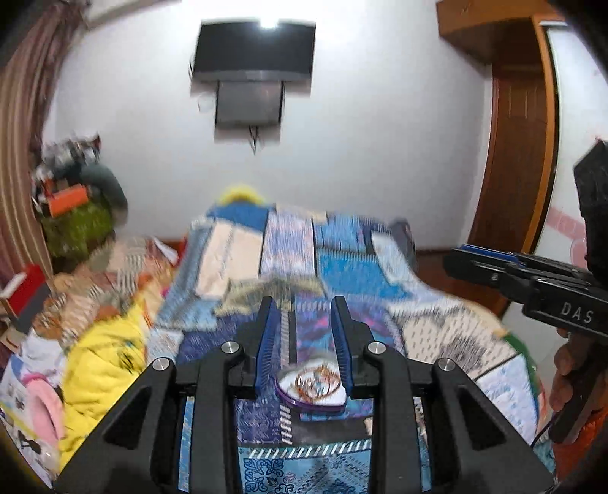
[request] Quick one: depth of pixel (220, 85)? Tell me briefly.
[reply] From the lens, pixel (220, 85) is about 106.7 centimetres away.
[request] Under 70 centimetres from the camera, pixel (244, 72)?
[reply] no
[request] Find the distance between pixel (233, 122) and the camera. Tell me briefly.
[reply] Pixel (233, 122) sits 118.6 centimetres from the camera.
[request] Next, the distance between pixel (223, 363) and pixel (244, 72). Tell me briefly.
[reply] The segment joining pixel (223, 363) and pixel (244, 72) has a length of 148.0 centimetres.
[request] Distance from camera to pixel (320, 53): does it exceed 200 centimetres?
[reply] no
